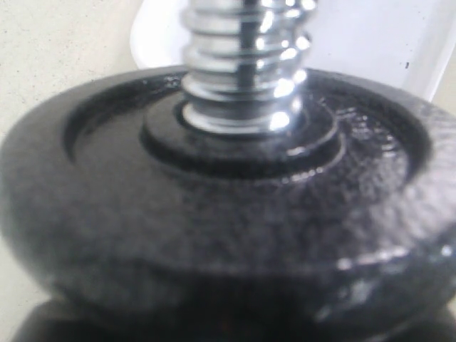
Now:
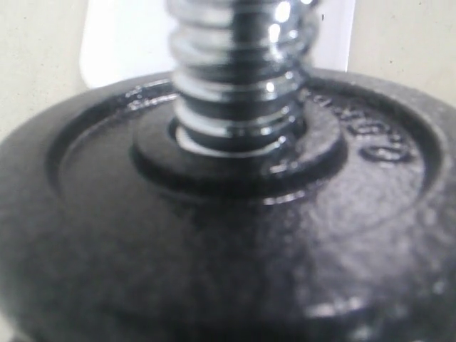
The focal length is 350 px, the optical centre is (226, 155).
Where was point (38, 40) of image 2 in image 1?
out of view
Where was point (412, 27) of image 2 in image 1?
out of view
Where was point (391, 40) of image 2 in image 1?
out of view
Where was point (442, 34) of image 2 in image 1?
out of view
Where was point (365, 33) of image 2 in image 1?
[448, 92]
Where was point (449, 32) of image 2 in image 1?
out of view
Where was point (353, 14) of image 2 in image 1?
[442, 68]
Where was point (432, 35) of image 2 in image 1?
out of view
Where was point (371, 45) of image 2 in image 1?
[451, 108]
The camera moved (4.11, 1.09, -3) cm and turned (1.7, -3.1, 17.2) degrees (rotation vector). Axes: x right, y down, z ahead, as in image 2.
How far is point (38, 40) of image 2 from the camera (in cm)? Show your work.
In image 1: out of view, so can't triangulate
Estimated depth ~ 30.8 cm
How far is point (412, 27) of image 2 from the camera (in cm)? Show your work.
In image 1: out of view, so can't triangulate
Estimated depth ~ 25.5 cm
